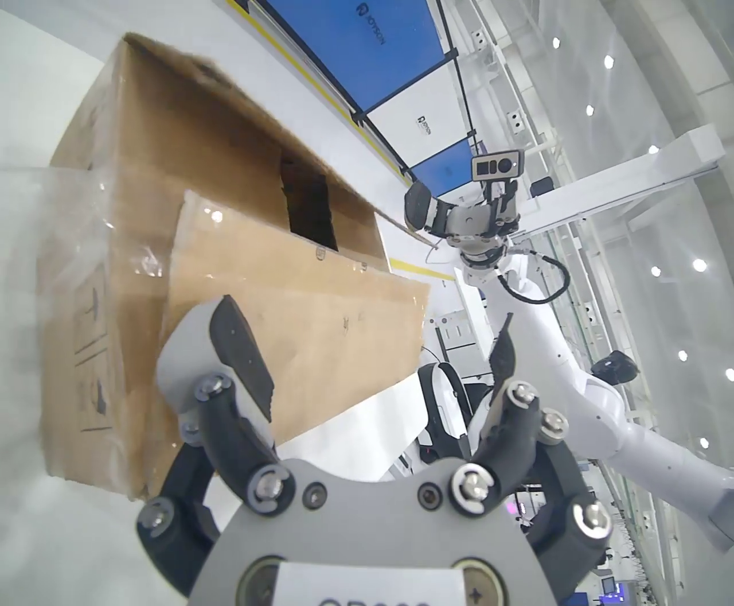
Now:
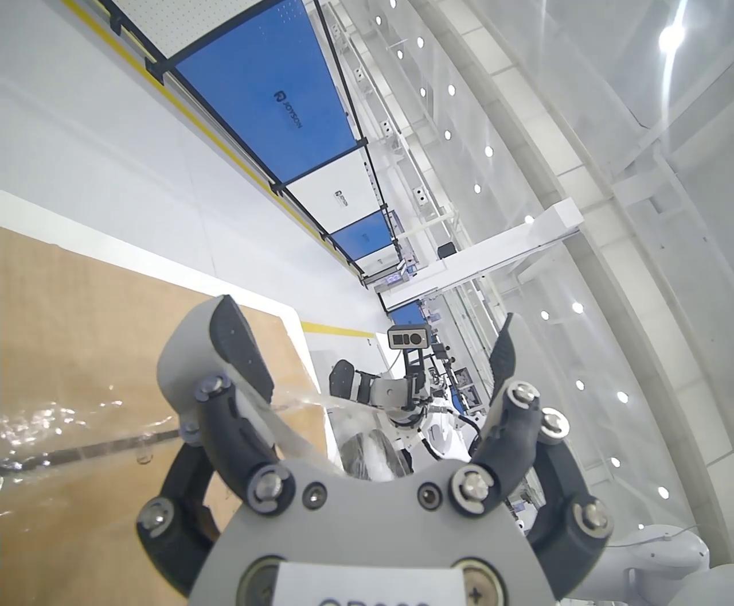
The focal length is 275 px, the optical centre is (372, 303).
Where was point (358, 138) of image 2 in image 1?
[446, 50]
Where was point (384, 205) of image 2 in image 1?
[472, 132]
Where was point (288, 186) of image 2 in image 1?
[368, 114]
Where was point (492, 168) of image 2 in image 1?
[610, 84]
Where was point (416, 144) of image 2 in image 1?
[514, 57]
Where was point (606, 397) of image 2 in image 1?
[712, 373]
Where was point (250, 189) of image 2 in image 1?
[332, 119]
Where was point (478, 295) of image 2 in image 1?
[574, 242]
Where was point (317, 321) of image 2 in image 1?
[393, 258]
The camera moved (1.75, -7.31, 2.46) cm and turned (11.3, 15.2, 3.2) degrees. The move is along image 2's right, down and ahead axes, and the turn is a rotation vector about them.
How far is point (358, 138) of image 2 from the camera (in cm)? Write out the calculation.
Match in image 1: (446, 50)
Lens distortion: too large to triangulate
Depth by eye: about 280.7 cm
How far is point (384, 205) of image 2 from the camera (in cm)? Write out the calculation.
Match in image 1: (472, 132)
Lens distortion: small
Without the rotation = (472, 132) rotated by (-11.3, -15.2, -3.2) degrees = (383, 204)
Shift in x = 383 - 384 = -1 px, too small to triangulate
Depth by eye: about 406.8 cm
